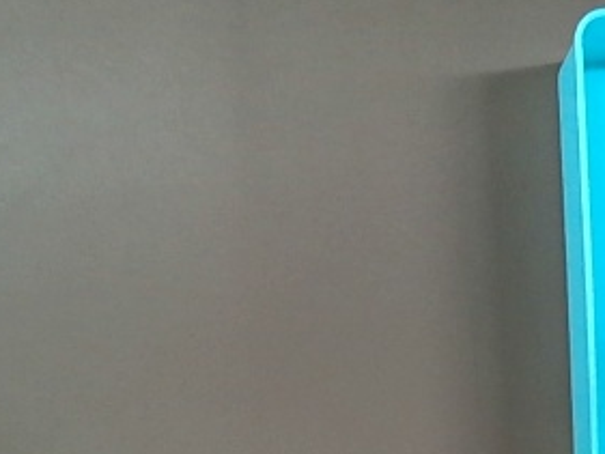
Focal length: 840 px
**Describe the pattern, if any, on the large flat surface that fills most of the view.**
plain, no clear pattern

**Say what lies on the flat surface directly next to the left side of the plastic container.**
a dark shadow

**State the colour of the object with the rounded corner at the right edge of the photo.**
It is bright blue, close to cyan.

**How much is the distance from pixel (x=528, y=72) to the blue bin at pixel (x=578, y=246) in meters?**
0.125 m

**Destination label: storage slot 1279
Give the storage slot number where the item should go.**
slot 1279

